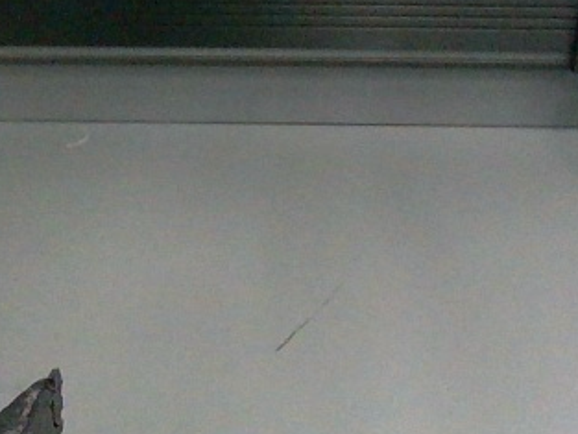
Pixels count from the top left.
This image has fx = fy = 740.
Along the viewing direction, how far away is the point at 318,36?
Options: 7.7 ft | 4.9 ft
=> 4.9 ft
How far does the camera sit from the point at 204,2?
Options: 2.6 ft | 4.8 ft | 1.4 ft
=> 4.8 ft
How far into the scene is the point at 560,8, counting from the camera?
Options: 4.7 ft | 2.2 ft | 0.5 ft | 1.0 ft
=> 4.7 ft
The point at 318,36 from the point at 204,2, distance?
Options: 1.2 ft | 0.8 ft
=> 0.8 ft
